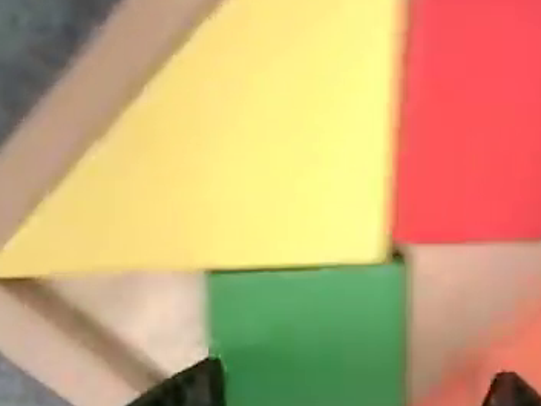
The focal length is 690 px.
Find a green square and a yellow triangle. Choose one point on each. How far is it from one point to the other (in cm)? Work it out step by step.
Green square: at (308, 351), depth ≈ 13.2 cm
Yellow triangle: at (241, 137), depth ≈ 11.7 cm
Gap across the image ≈ 4.0 cm
Depth gap = 13.2 − 11.7 = 1.5 cm
Straight-line distance = √(gap across the image² + depth gap²) = √(4.0² + 1.5²) = 4.3 cm
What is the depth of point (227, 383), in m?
0.133
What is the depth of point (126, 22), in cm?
11.1
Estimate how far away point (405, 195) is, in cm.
12.3
